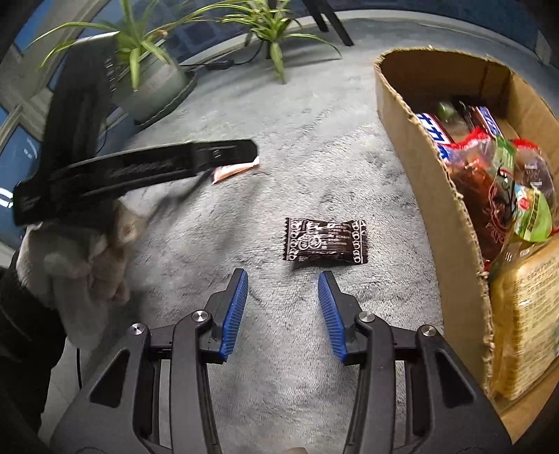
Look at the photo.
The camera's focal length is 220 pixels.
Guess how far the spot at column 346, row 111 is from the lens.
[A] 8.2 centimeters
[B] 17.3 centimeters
[B]
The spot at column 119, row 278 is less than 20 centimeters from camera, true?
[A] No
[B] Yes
[B]
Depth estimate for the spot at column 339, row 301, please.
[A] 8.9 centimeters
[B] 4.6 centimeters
[A]
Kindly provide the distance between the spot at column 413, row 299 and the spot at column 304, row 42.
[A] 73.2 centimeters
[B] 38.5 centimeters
[B]
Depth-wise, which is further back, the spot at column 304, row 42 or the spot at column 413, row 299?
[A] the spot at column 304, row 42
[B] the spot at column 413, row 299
[A]
